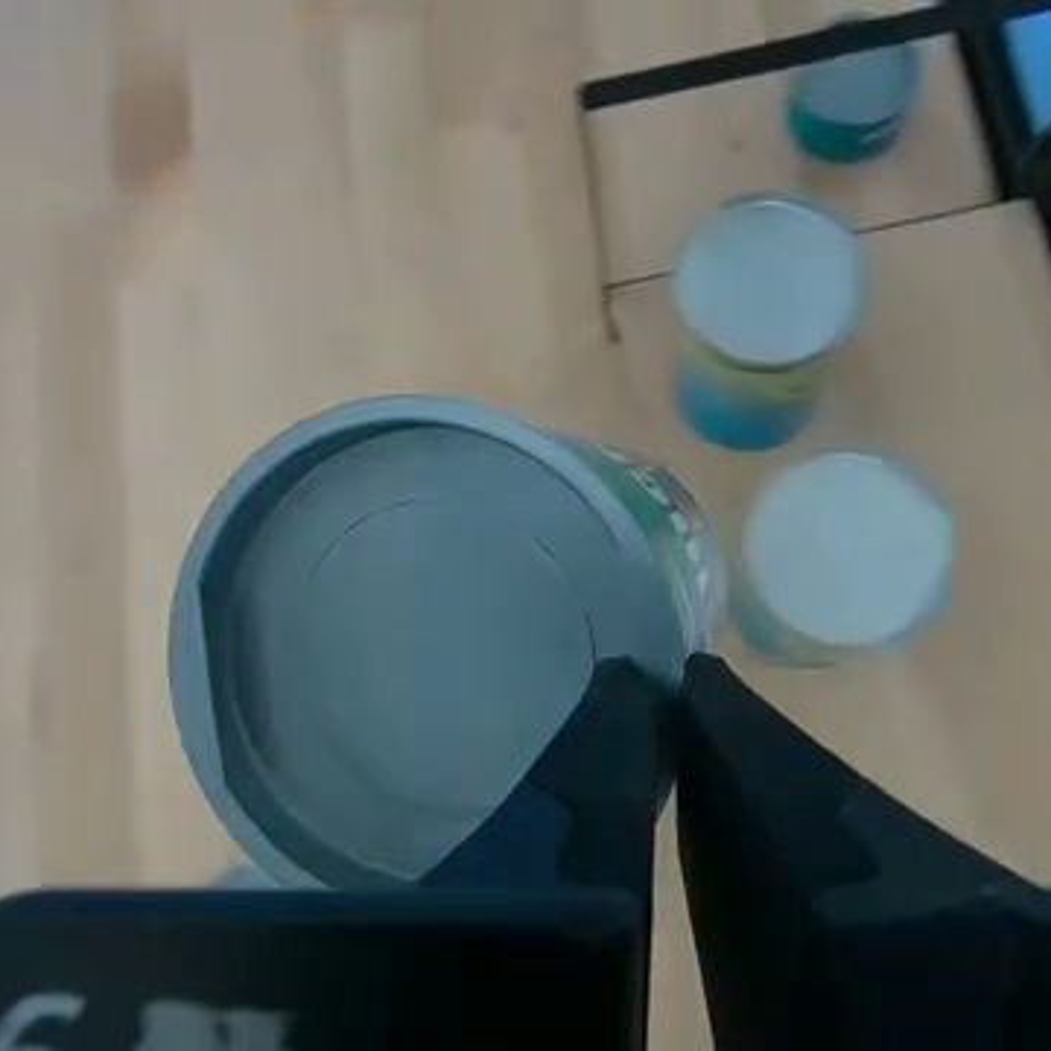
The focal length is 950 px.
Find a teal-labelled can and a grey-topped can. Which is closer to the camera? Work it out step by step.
Teal-labelled can: at (856, 89), depth ~ 47.2 cm
Grey-topped can: at (448, 553), depth ~ 12.0 cm
Comparison: 12.0 < 47.2
Answer: grey-topped can
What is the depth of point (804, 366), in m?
0.334
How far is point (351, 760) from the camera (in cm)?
12.4
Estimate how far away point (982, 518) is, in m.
0.407
